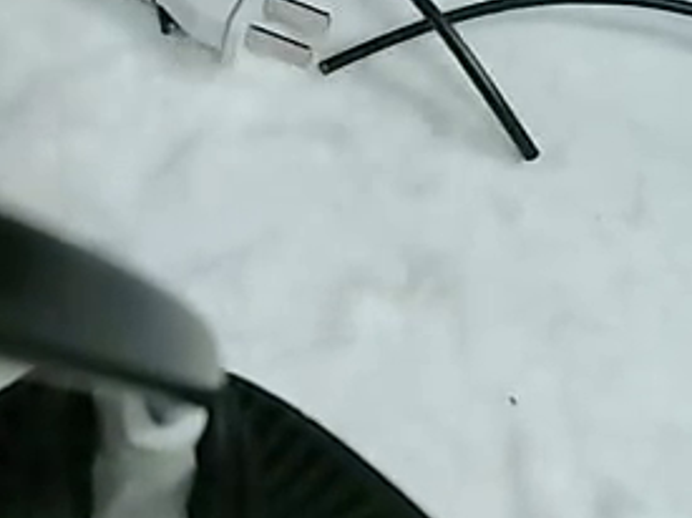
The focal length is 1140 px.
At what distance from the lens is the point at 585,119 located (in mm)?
281

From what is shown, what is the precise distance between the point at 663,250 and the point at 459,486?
7.6 cm

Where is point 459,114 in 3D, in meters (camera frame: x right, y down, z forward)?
(0.026, -0.034, 0.274)

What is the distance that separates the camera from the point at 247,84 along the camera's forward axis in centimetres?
26.6

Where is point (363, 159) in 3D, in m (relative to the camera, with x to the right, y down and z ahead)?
(0.004, -0.023, 0.263)

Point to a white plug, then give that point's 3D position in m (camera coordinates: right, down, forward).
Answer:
(139, 501), at (-0.022, 0.026, 0.120)

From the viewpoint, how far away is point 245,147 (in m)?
0.258

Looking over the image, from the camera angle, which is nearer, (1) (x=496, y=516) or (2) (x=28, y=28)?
(1) (x=496, y=516)

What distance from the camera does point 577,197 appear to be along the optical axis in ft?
0.885

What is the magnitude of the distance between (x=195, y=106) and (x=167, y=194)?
2.5cm

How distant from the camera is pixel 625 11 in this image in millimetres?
299

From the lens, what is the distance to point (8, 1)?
0.263 metres

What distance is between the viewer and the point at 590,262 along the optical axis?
0.862ft

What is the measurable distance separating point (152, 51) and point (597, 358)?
120 mm

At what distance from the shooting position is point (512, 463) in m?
0.237

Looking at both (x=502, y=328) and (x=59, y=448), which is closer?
(x=59, y=448)

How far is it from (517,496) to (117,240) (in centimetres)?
9.6

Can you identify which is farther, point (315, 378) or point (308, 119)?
point (308, 119)
